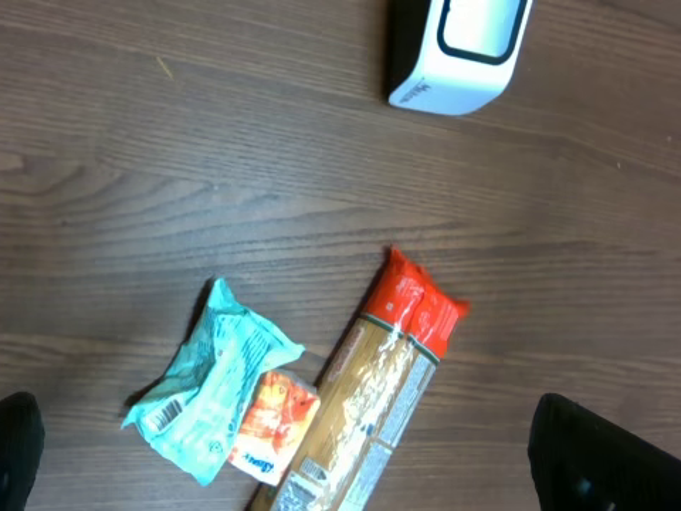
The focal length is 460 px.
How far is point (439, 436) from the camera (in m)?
0.423
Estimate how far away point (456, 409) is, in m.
0.429
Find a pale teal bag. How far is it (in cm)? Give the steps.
Pixel: (186, 416)
Edges: (162, 453), (260, 315)
Size in pixels = sqrt((260 - 162)**2 + (453 - 315)**2) = 169 px
True size ~ 12.0 cm
Distance = focal length * true size / size in pixels = 460 * 12.0 / 169 = 32.7 cm
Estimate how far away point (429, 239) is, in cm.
41.9
